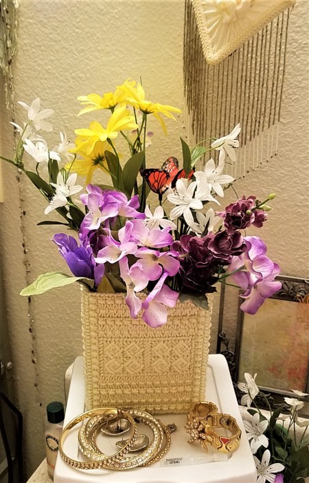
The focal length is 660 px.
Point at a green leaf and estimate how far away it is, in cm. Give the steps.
Location: (49, 283)
Opposite edges: (20, 292), (84, 276)
Size in the image = √((84 - 20)² + (292 - 276)²) = 66 px
Real size ≈ 6.7 cm
Depth = focal length · real size / size in the image = 660 · 6.7 / 66 = 67.0 cm
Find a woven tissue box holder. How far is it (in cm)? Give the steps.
Location: (143, 356)
Opposite edges: (84, 342), (204, 369)
Size in the image = √((204 - 84)² + (369 - 342)²) = 123 px
Real size ≈ 14.0 cm
Depth = focal length · real size / size in the image = 660 · 14.0 / 123 = 75.1 cm
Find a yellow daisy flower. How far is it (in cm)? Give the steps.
Location: (108, 133)
Opposite edges: (73, 150), (132, 115)
Size in the image = √((132 - 73)² + (150 - 115)²) = 69 px
Real size ≈ 7.2 cm
Depth = focal length · real size / size in the image = 660 · 7.2 / 69 = 68.9 cm
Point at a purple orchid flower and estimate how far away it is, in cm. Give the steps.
Location: (255, 274)
Opposite edges: (253, 237), (255, 312)
Size in the image = √((255 - 253)² + (312 - 237)²) = 75 px
Real size ≈ 7.8 cm
Depth = focal length · real size / size in the image = 660 · 7.8 / 75 = 68.6 cm
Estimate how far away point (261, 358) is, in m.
0.909
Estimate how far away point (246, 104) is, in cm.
80.1
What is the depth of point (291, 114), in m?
0.819
